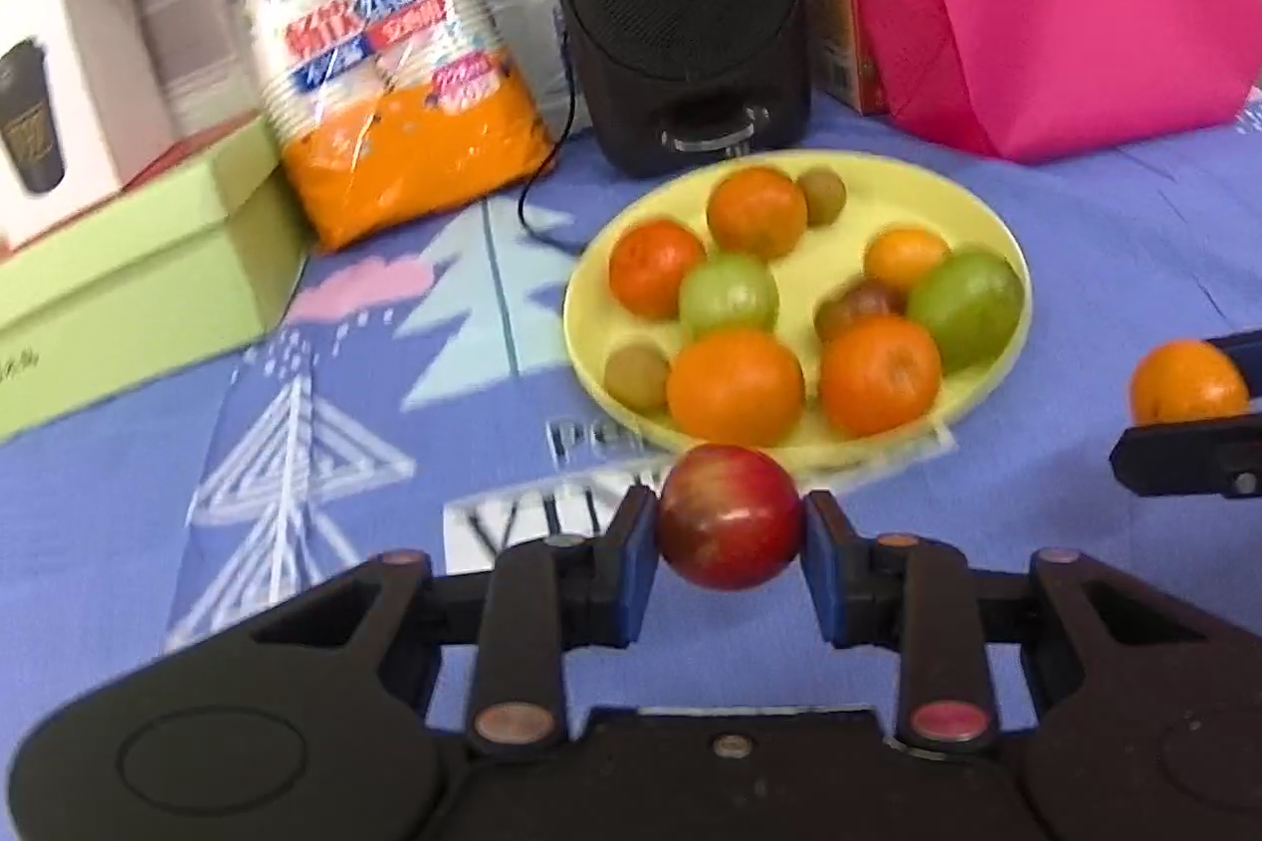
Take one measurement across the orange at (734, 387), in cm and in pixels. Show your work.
True size ≈ 4.4 cm
Endpoints: (667, 387), (804, 387)
Apparent size = 804 - 667 = 137 px
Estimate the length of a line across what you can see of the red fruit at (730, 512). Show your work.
True size ≈ 2.9 cm
Endpoints: (726, 590), (735, 446)
Apparent size = √((735 - 726)² + (590 - 446)²) = 144 px
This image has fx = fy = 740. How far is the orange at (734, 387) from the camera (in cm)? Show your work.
Depth = focal length × true size / apparent size = 740 × 4.4 / 137 = 23.8 cm
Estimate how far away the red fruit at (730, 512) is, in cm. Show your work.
Depth = focal length × true size / apparent size = 740 × 2.9 / 144 = 14.9 cm
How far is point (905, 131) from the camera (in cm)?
39.8
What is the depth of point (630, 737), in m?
0.058
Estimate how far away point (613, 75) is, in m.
0.364
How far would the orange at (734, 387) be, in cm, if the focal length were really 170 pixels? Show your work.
Depth = focal length × true size / apparent size = 170 × 4.4 / 137 = 5.5 cm
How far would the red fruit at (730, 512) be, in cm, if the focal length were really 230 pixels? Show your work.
Depth = focal length × true size / apparent size = 230 × 2.9 / 144 = 4.6 cm
